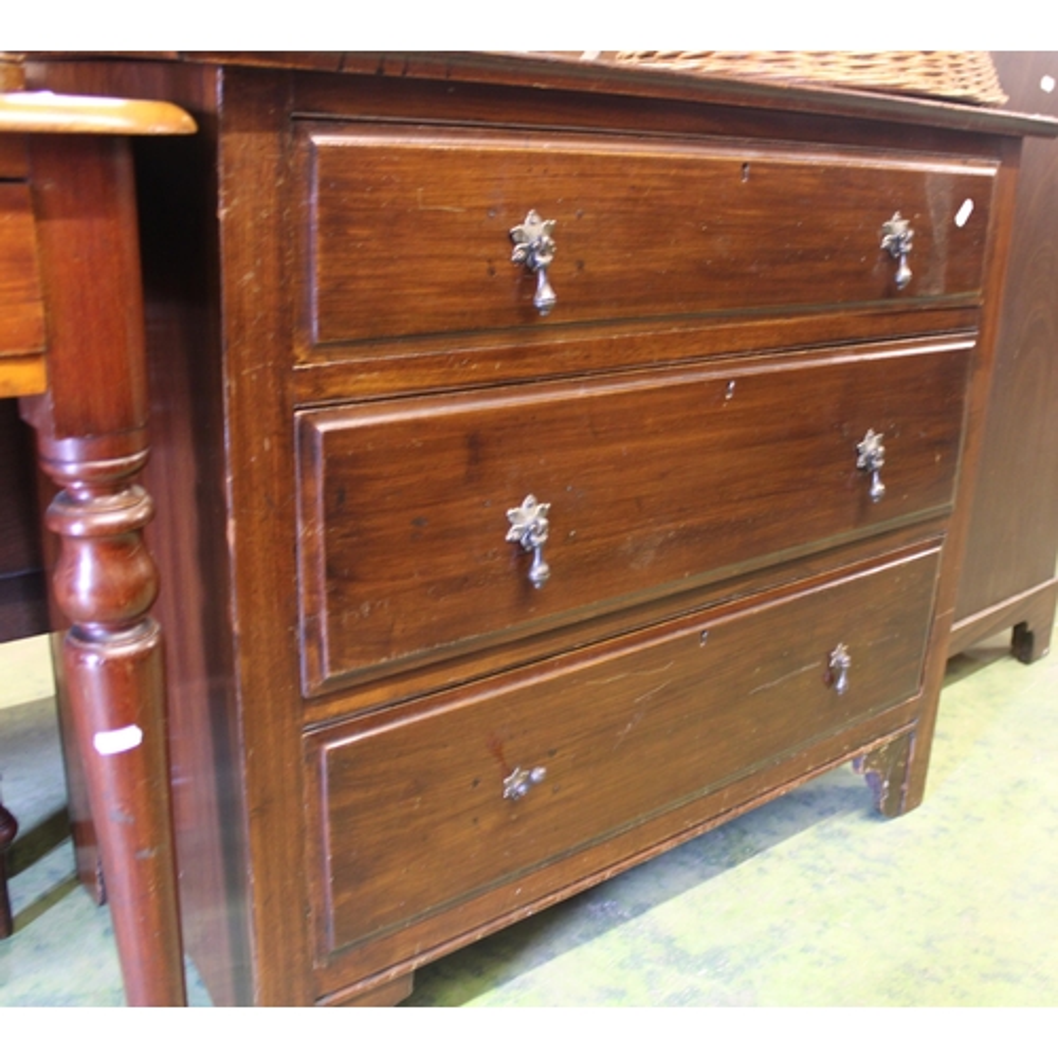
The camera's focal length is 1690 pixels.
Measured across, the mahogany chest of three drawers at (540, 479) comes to 98.7 cm.
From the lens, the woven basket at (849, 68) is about 171.6 cm away.
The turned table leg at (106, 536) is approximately 5.9 cm in width.
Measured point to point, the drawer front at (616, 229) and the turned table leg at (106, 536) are 54.4 cm apart.
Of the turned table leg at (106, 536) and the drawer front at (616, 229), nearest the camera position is the turned table leg.
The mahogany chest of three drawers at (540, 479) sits 154.6 cm from the camera.
